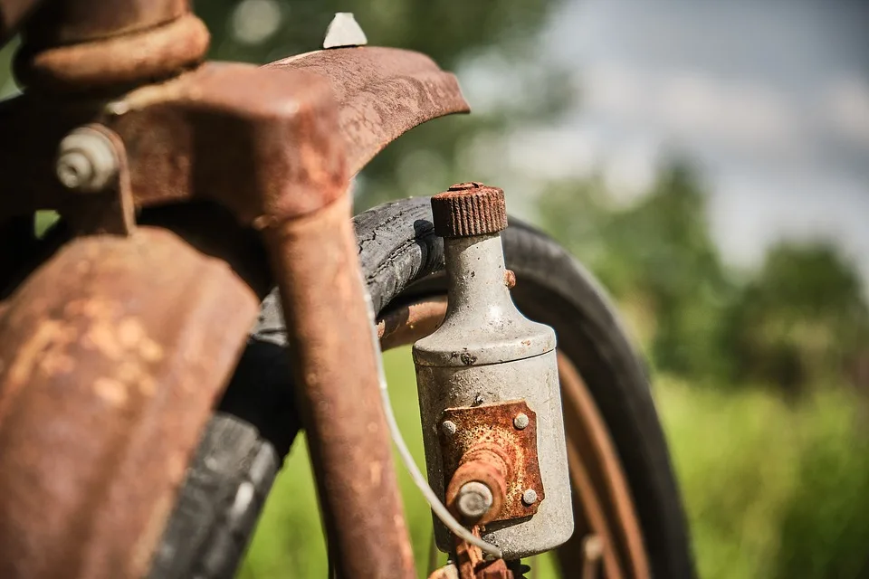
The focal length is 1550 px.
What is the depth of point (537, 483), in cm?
50.6
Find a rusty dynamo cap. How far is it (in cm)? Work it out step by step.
Position in the image: (469, 211)
Opposite edges: (433, 213), (506, 207)
Apparent span = sqrt((506 - 433)**2 + (213 - 207)**2) = 73 px
True span ~ 2.4 cm
Depth = focal length * true span / apparent span = 1550 * 2.4 / 73 = 51.0 cm
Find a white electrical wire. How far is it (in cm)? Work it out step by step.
Position in the image: (409, 458)
Opposite edges: (366, 291), (496, 557)
Apparent span = sqrt((496 - 366)**2 + (557 - 291)**2) = 296 px
True span ~ 8.6 cm
Depth = focal length * true span / apparent span = 1550 * 8.6 / 296 = 45.0 cm
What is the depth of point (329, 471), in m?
0.423
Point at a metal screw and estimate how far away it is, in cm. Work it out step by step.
Position in the image: (86, 160)
Opposite edges: (84, 192), (88, 128)
Apparent span = sqrt((88 - 84)**2 + (192 - 128)**2) = 64 px
True span ~ 1.7 cm
Depth = focal length * true span / apparent span = 1550 * 1.7 / 64 = 41.2 cm
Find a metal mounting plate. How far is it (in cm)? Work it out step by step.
Position in the image: (501, 437)
Opposite edges: (464, 406), (539, 503)
Apparent span = sqrt((539 - 464)**2 + (503 - 406)**2) = 123 px
True span ~ 4.0 cm
Depth = focal length * true span / apparent span = 1550 * 4.0 / 123 = 50.4 cm
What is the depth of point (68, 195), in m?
0.415
